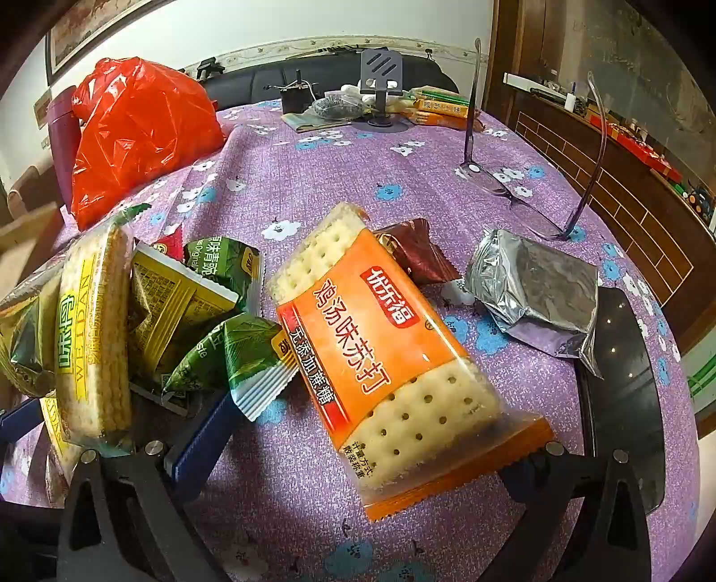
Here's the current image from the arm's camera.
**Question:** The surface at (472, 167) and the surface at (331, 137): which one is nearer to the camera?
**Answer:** The surface at (472, 167).

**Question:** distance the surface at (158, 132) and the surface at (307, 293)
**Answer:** 13.0 inches.

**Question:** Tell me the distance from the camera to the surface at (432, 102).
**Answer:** 12.1 inches.

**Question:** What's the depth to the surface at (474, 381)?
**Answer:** 2.8 inches.

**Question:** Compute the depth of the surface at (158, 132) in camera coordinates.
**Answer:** 8.8 inches.

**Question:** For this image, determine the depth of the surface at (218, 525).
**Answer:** 3.0 inches.

